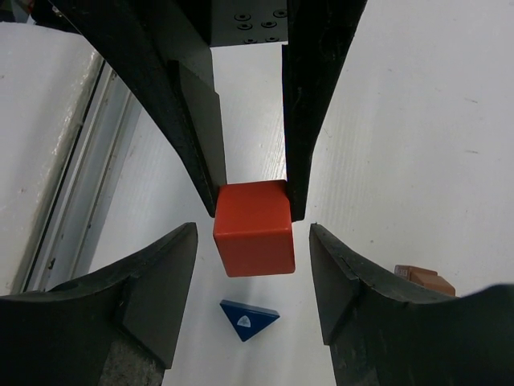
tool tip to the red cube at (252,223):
3.0 centimeters
